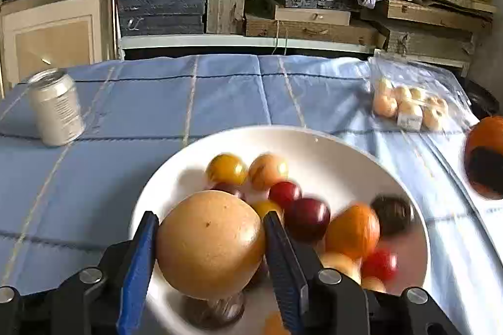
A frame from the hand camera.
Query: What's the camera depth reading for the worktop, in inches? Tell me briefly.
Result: Along the camera's viewing axis, the worktop is 17.6 inches out.
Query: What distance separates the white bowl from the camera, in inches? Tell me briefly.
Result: The distance from the camera to the white bowl is 12.3 inches.
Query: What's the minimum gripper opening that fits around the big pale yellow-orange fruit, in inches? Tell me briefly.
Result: The real width of the big pale yellow-orange fruit is roughly 1.6 inches.
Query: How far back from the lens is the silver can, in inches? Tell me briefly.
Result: The estimated depth of the silver can from the camera is 13.1 inches.
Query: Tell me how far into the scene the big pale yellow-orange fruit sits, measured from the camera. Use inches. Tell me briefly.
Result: The big pale yellow-orange fruit sits 3.9 inches from the camera.
